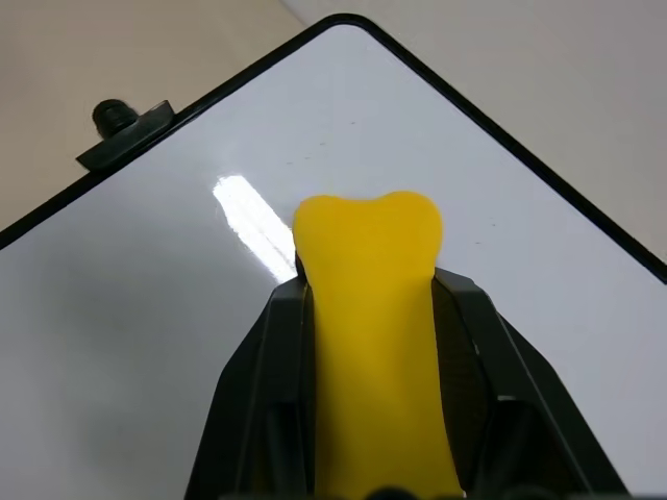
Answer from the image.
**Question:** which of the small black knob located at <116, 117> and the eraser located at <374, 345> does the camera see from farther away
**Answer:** The small black knob

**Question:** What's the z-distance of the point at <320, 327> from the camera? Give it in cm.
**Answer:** 8.8 centimeters

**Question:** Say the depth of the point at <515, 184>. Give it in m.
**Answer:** 0.117 meters

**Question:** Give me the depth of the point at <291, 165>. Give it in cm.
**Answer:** 12.1 centimeters

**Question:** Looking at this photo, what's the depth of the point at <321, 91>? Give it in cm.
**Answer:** 12.8 centimeters

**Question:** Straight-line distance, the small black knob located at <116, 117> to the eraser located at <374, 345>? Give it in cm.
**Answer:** 10.2 centimeters

